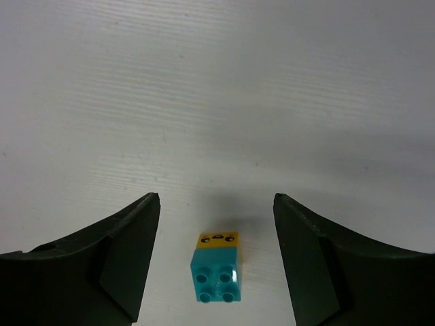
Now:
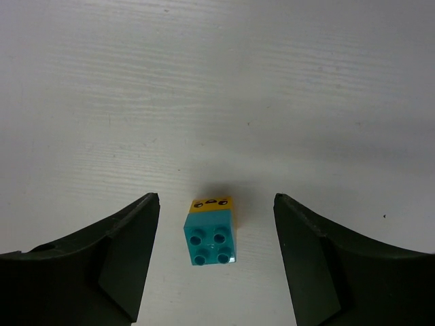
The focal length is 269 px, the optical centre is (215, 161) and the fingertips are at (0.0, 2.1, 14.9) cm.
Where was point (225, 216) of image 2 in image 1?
[232, 254]
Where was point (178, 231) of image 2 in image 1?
[185, 269]
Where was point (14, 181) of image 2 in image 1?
[29, 207]
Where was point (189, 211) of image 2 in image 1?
[196, 246]
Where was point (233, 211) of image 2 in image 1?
[239, 249]
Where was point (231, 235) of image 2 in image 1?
[236, 275]
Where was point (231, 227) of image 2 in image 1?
[237, 266]
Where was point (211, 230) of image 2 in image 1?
[217, 269]
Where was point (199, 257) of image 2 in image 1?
[204, 294]
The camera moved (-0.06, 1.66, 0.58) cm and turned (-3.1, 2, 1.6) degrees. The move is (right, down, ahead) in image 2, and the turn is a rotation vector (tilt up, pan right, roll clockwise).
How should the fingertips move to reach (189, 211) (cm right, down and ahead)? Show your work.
In image 1: (196, 246)
Lens distortion: small
Corrected for the turn = (196, 246) rotated by (3.1, -2, -1.6) degrees = (189, 231)
Parallax in y = 231 − 211 = 20 px
Pixels from centre = 231 − 161 = 70 px
Depth = (focal length × move down − pixels from centre × move ahead) / parallax = (269 × 1.66 − 70 × 0.58) / 20 = (446.54 − 40.6) / 20 = 405.94 / 20 = 20.3 cm
Right of the camera = (x − centre x) × depth / focal length = (189 − 215) × 20.3 / 269 = -2.0 cm
Down from the camera = (y − centre y) × depth / focal length = (211 − 161) × 20.3 / 269 = 3.8 cm
From the fingertips = (right, down, depth) − fingertips = (-2.0, 3.8, 20.3) − (0.0, 2.1, 14.9) = (-2.0, 1.7, 5.4) cm
Is that point where the fingertips would close? no
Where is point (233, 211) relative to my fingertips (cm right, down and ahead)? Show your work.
In image 1: (239, 249)
Lens distortion: small
Corrected for the turn = (239, 249) rotated by (3.1, -2, -1.6) degrees = (231, 232)
Parallax in y = 232 − 211 = 21 px
Pixels from centre = 232 − 161 = 71 px
Depth = (focal length × move down − pixels from centre × move ahead) / parallax = (269 × 1.66 − 71 × 0.58) / 21 = (446.54 − 41.18) / 21 = 405.36 / 21 = 19.3 cm
Right of the camera = (x − centre x) × depth / focal length = (233 − 215) × 19.3 / 269 = 1.3 cm
Down from the camera = (y − centre y) × depth / focal length = (211 − 161) × 19.3 / 269 = 3.6 cm
From the fingertips = (right, down, depth) − fingertips = (1.3, 3.6, 19.3) − (0.0, 2.1, 14.9) = (1.3, 1.5, 4.4) cm
Is that point where the fingertips would close? no
